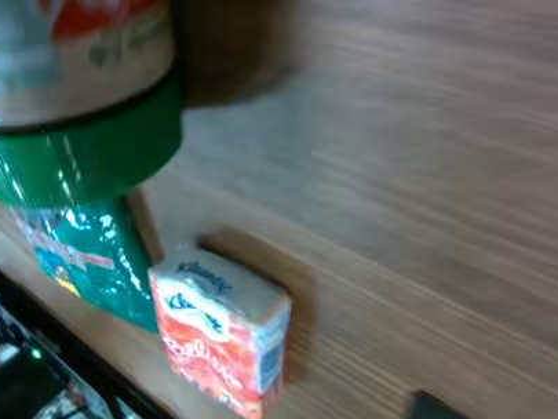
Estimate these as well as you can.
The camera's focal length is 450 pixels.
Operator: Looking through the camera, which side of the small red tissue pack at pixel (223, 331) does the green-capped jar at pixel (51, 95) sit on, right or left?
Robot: left
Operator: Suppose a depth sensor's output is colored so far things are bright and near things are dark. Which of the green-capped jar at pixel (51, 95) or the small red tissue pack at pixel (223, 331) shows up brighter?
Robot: the small red tissue pack
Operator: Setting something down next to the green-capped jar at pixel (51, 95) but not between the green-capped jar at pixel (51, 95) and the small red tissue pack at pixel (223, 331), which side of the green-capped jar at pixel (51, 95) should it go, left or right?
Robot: left
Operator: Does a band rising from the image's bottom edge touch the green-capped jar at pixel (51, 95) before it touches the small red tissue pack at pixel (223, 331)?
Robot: no
